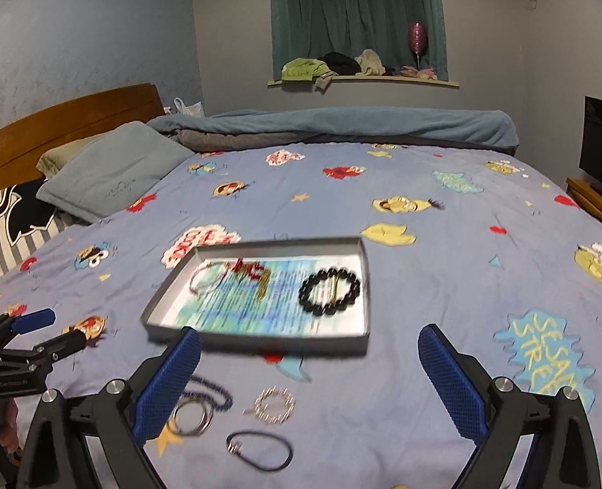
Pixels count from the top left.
(1) In this picture, how far from the camera is the surface at [258, 348]?
Solution: 0.287 meters
(2) distance camera the surface at [378, 89]
Solution: 1.935 meters
(3) Can you estimate how far the surface at [391, 123] is from the surface at [102, 237]?
Solution: 1.155 meters
(4) What is the depth value of the surface at [251, 479]?
Solution: 0.163 meters
(5) What's the range from the camera to the surface at [296, 299]?
Solution: 0.365 meters
(6) the depth at the surface at [391, 123]?
Solution: 1.053 meters
(7) Now find how far the surface at [248, 25] is from the surface at [378, 89].
Solution: 1.277 meters
